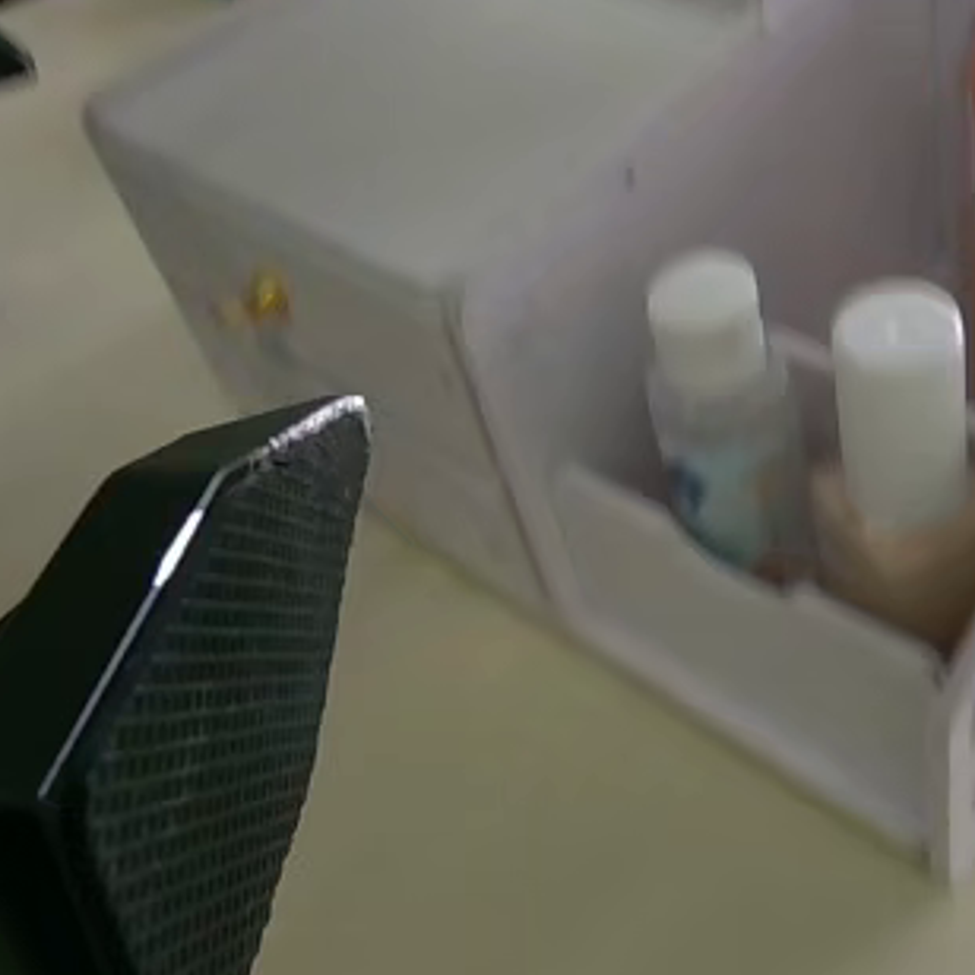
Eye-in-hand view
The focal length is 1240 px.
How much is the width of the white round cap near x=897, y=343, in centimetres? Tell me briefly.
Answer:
The white round cap near x=897, y=343 measures 2.4 centimetres across.
